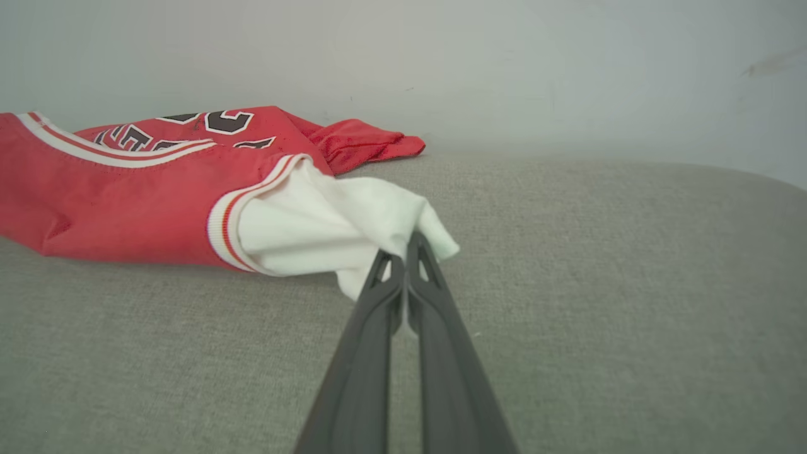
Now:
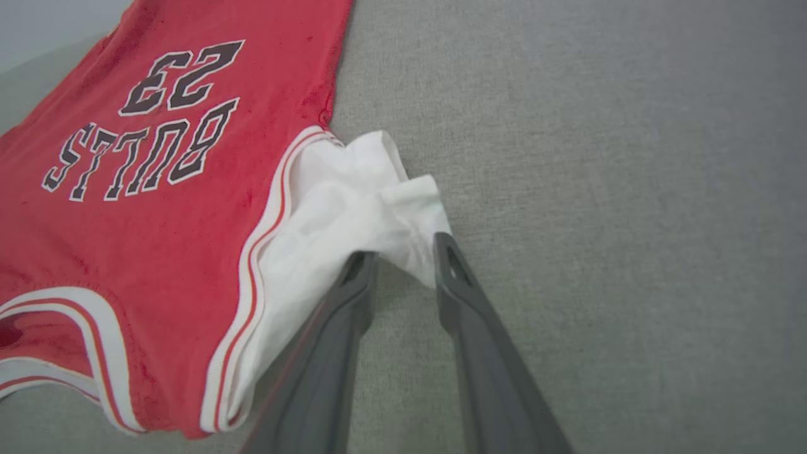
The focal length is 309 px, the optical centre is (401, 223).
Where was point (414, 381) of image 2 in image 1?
out of view
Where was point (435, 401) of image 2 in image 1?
out of view
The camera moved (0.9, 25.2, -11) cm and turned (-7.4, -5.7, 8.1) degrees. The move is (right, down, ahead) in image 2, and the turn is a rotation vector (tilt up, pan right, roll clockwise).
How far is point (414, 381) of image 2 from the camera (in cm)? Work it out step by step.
Match in image 1: out of view, so can't triangulate
Depth ≈ 13.4 cm
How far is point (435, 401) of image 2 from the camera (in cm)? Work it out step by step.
Match in image 1: out of view, so can't triangulate
Depth ≈ 12.9 cm
